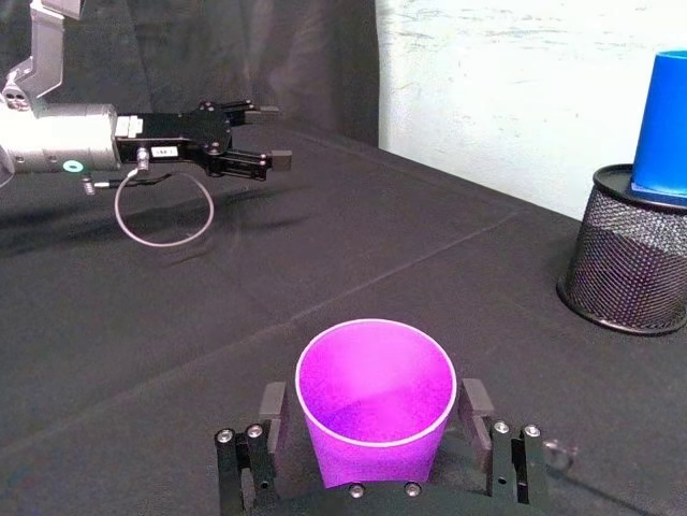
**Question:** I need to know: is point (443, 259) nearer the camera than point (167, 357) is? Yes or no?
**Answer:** No

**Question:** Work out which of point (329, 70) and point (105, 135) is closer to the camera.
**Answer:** point (105, 135)

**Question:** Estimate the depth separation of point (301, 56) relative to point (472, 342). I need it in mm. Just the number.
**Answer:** 538

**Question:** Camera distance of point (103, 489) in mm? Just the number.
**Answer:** 212

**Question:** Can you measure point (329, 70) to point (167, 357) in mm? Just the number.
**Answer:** 746

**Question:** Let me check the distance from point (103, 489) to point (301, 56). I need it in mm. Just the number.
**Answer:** 811

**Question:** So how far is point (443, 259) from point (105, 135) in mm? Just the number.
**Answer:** 313

